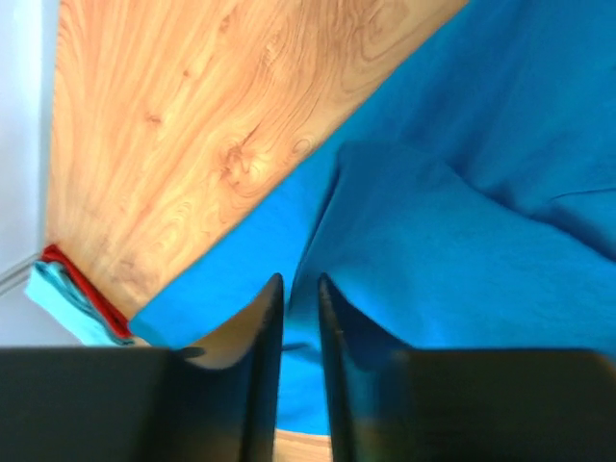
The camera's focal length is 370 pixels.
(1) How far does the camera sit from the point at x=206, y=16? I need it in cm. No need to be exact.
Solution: Roughly 18 centimetres.
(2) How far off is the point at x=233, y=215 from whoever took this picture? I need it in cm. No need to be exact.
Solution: The point at x=233, y=215 sits about 26 centimetres away.
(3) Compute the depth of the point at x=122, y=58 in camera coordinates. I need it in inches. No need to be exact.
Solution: That's 9 inches.
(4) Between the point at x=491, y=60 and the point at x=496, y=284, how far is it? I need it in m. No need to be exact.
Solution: I get 0.09 metres.
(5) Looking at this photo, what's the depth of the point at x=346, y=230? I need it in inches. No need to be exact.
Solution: The point at x=346, y=230 sits about 8 inches away.
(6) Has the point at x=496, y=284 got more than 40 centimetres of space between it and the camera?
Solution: No.
